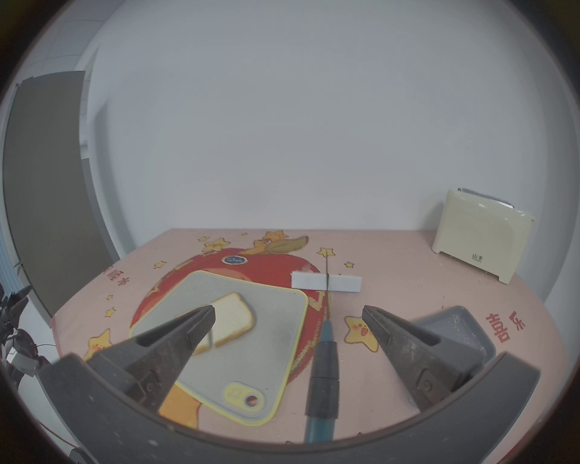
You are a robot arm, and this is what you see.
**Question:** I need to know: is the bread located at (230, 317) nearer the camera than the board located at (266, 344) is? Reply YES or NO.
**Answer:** NO

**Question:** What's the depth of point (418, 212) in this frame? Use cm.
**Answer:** 39.6

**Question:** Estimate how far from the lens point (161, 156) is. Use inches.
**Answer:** 18.4

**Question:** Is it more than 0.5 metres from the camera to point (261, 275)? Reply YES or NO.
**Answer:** NO

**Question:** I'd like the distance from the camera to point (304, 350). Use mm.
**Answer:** 162

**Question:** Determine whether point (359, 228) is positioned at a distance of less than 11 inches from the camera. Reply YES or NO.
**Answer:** NO

